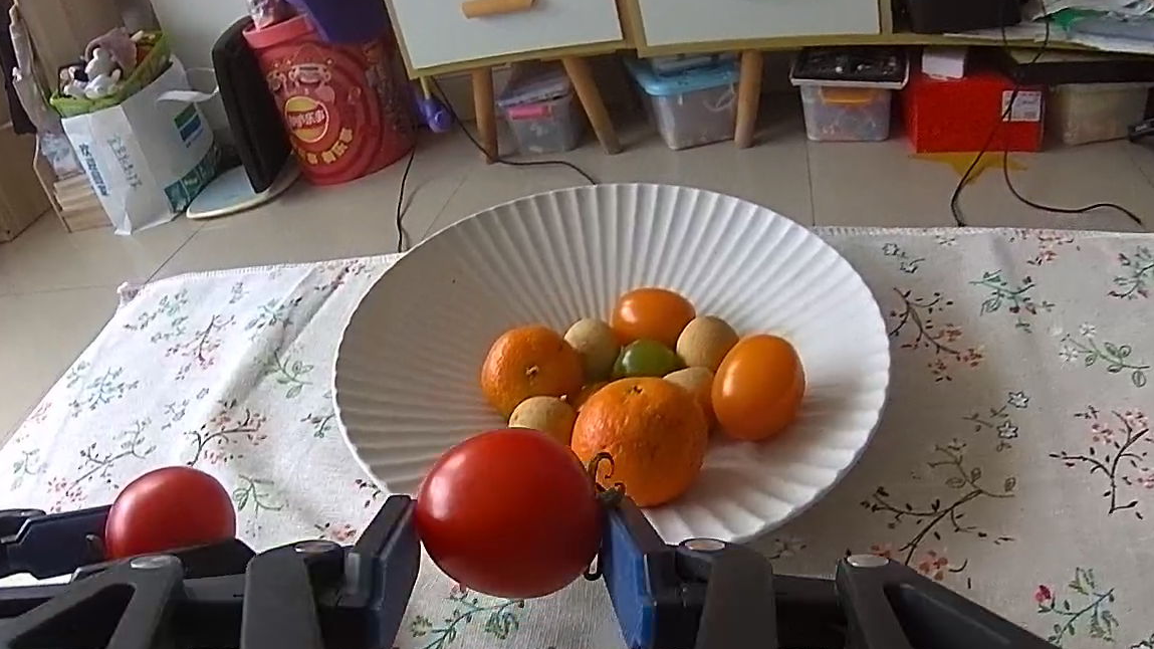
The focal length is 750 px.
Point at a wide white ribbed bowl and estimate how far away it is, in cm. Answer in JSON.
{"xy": [555, 258], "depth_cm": 34.0}
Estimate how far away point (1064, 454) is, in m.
0.217
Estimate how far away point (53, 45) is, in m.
1.382
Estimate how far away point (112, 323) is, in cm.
49.2
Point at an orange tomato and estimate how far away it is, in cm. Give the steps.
Pixel: (756, 394)
Opposite edges: (747, 440), (770, 336)
Size in pixels = sqrt((770 - 747)**2 + (440 - 336)**2) = 107 px
Actual size ~ 3.5 cm
Depth = focal length * actual size / size in pixels = 750 * 3.5 / 107 = 24.5 cm
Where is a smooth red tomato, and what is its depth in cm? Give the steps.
Pixel: (505, 511)
Opposite edges: (460, 444), (559, 588)
Size in pixels = sqrt((559 - 460)**2 + (588 - 444)**2) = 175 px
Actual size ~ 3.2 cm
Depth = focal length * actual size / size in pixels = 750 * 3.2 / 175 = 13.7 cm
